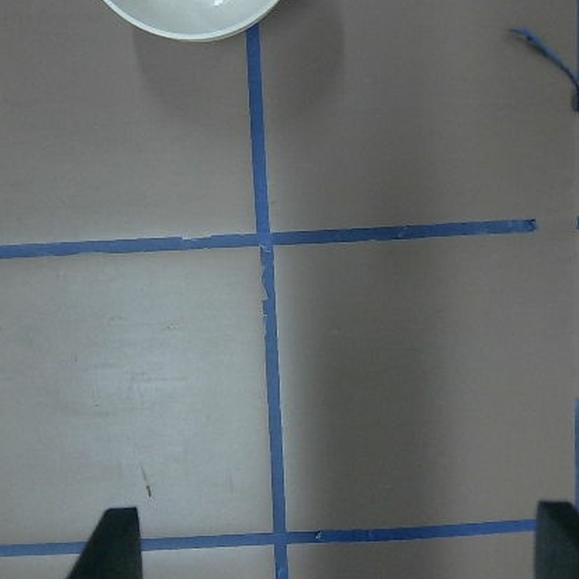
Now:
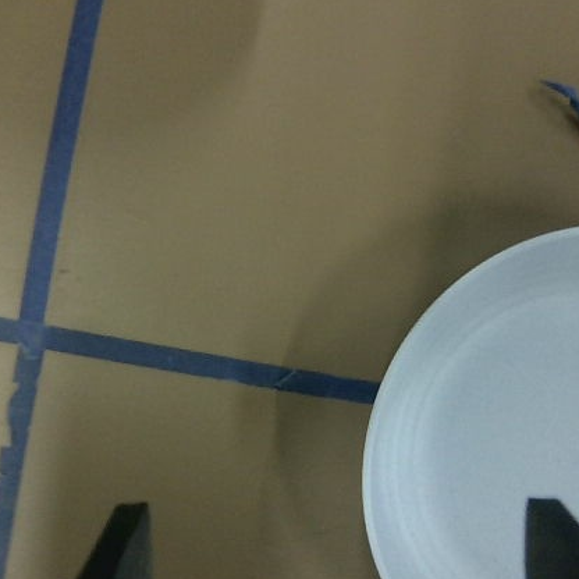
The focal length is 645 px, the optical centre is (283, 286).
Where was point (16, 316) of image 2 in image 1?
[254, 231]
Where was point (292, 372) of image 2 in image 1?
[404, 227]
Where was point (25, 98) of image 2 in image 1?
[233, 117]
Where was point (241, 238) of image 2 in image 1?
[360, 162]
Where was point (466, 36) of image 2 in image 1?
[459, 17]
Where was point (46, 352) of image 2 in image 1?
[275, 246]
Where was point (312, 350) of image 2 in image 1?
[411, 213]
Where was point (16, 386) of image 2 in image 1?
[263, 267]
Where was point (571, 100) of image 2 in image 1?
[527, 37]
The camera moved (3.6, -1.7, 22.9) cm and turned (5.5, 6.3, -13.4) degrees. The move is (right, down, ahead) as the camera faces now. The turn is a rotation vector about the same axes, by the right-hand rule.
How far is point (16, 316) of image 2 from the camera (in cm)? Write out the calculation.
Match in image 1: (254, 231)
Lens distortion: small
Without the rotation = (254, 231) rotated by (-5.5, -6.3, 13.4) degrees = (190, 279)
Parallax in x = 190 - 16 = 174 px
Pixels from centre = 190 - 283 = -93 px
Depth = (focal length × move right - pixels from centre × move ahead) / parallax = (645 × 3.6 - (-93) × 22.9) / 174 = (2322 - (-2129.7)) / 174 = 4451.7 / 174 = 25.6 cm
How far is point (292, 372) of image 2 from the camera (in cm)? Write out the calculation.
Match in image 1: (404, 227)
Lens distortion: small
Without the rotation = (404, 227) rotated by (-5.5, -6.3, 13.4) degrees = (335, 310)
Parallax in y = 310 - 372 = -62 px
Pixels from centre = 310 - 286 = 24 px
Depth = (focal length × move down - pixels from centre × move ahead) / parallax = (645 × (-1.7) - 24 × 22.9) / (-62) = (-1096.5 - 549.6) / (-62) = -1646.1 / (-62) = 26.5 cm
